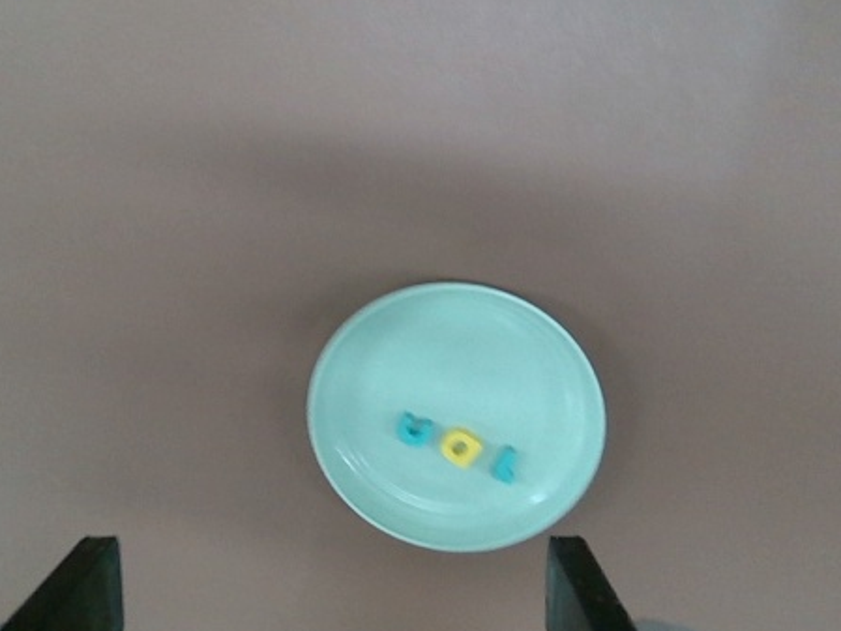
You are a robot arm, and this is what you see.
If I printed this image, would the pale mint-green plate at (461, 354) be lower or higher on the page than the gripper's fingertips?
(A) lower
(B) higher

(B) higher

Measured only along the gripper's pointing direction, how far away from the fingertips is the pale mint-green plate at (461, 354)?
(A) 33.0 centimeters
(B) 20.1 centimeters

(A) 33.0 centimeters

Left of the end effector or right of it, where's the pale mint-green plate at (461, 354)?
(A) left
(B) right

(B) right

